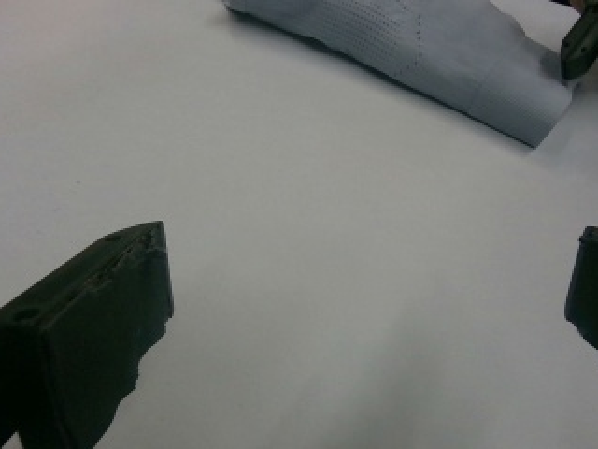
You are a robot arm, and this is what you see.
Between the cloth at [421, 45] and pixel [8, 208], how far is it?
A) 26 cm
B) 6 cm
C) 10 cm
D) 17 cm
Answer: A
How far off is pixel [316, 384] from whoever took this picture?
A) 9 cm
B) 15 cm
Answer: B
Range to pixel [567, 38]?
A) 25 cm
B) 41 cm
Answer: A
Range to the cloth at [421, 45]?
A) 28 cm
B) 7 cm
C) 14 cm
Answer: A
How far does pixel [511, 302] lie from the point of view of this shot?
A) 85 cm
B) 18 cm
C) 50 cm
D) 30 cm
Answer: B
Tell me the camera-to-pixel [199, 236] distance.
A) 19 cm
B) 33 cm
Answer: A
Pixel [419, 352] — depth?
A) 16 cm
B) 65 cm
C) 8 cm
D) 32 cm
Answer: A
